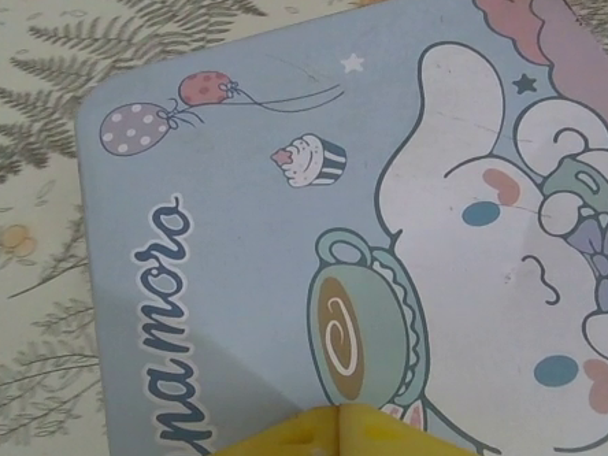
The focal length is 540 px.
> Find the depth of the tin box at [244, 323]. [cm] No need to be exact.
About 11 cm.
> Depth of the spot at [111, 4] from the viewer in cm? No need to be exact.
About 26 cm.
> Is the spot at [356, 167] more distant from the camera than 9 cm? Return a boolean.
True
